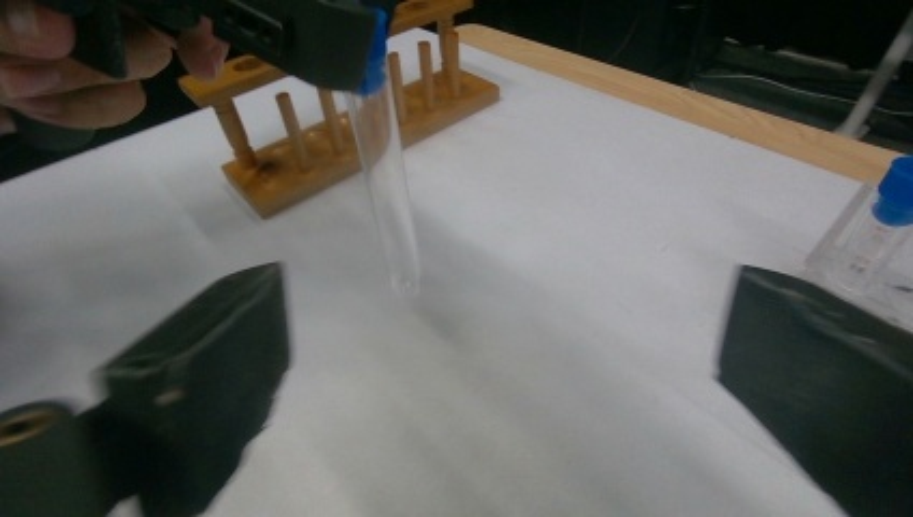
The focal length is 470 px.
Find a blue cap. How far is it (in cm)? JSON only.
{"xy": [892, 210], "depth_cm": 15.5}
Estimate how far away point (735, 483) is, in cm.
19.4
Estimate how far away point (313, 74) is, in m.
0.124
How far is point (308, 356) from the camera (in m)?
0.252
